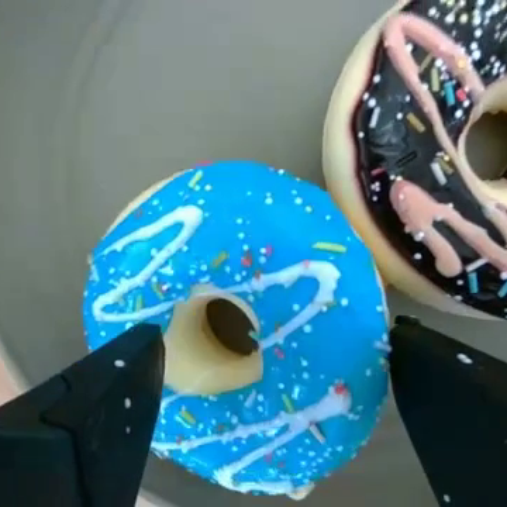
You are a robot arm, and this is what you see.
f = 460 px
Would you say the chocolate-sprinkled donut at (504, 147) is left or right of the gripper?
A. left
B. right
B.
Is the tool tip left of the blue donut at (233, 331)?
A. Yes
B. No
B.
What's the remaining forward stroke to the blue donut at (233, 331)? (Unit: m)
0.009 meters
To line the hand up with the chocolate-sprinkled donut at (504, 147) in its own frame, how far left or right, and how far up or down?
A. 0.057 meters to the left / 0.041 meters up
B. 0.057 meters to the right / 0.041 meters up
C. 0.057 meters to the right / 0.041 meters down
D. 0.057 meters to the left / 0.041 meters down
B.
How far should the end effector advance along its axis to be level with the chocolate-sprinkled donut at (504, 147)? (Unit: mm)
20 millimeters
